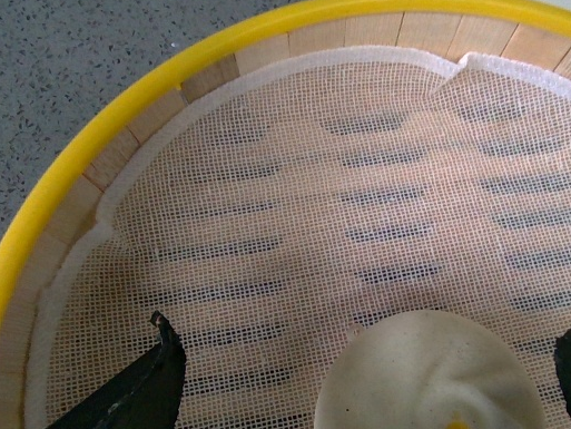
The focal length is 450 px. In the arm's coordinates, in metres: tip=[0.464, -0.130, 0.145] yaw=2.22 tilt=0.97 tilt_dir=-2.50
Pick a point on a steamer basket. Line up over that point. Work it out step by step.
Steamer basket: pixel (446, 22)
Going straight down, the gripper lands at: (365, 352)
Gap right in the image ≈ 0.026 m
Gap up in the image ≈ 0.097 m
Image right, in the arm's axes = (cos(yaw), sin(yaw)) = (cos(2.22), sin(2.22)) = (-0.605, 0.797)
Image up, in the arm's axes = (-sin(yaw), cos(yaw)) = (-0.797, -0.605)
Move = gap right × image right + gap up × image up = 0.026 × (-0.605, 0.797) + 0.097 × (-0.797, -0.605) = (-0.093, -0.038) m
Goal = tip + move = (0.464, -0.130) + (-0.093, -0.038) = (0.371, -0.168) m
Distance to move = √((-0.093)² + (-0.038)²) = 0.100 m
Lined up already (within 0.02 m)? 0.100 ≥ 0.02, so no
